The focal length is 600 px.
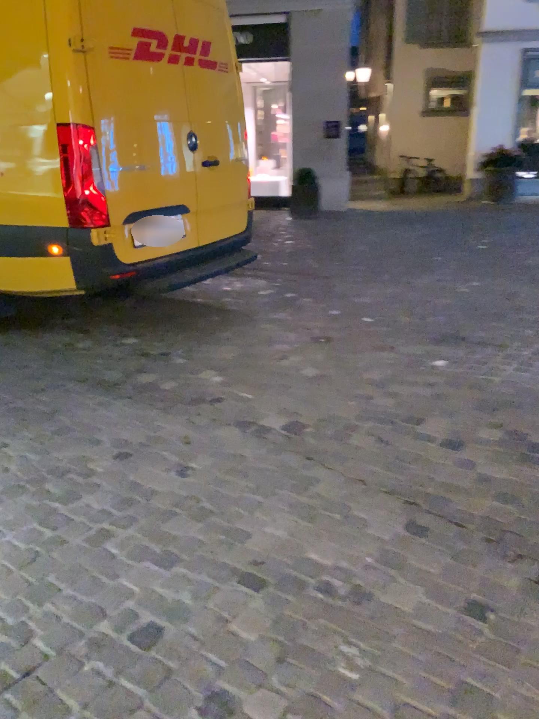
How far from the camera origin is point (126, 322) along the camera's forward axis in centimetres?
449

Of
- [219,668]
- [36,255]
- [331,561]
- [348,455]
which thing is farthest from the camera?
[36,255]

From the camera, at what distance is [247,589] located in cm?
182

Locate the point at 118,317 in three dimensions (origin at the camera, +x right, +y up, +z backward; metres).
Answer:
(-1.17, 0.27, -4.63)

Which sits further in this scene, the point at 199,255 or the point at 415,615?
the point at 199,255

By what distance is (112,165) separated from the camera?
341cm

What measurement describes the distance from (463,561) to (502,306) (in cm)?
320

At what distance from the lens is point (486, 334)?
4.06m

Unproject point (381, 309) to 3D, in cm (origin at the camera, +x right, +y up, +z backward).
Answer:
(89, 33, -466)

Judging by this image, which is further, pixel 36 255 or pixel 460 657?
pixel 36 255

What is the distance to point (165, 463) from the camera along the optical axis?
2580mm

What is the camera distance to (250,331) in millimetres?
4195

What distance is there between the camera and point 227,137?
158 inches

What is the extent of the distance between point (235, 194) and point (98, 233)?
3.57ft

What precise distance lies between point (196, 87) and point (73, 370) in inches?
75.1

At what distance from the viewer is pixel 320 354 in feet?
12.3

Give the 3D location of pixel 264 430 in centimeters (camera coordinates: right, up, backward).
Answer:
(-2, -38, -287)

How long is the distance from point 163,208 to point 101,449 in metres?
1.71

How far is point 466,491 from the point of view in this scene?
2322 millimetres

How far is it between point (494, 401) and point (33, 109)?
3.02 metres

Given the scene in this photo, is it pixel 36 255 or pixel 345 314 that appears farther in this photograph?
pixel 345 314

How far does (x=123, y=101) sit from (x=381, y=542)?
2756 mm

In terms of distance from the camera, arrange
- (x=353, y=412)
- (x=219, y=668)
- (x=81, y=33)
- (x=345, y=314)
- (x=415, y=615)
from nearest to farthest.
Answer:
(x=219, y=668)
(x=415, y=615)
(x=353, y=412)
(x=81, y=33)
(x=345, y=314)
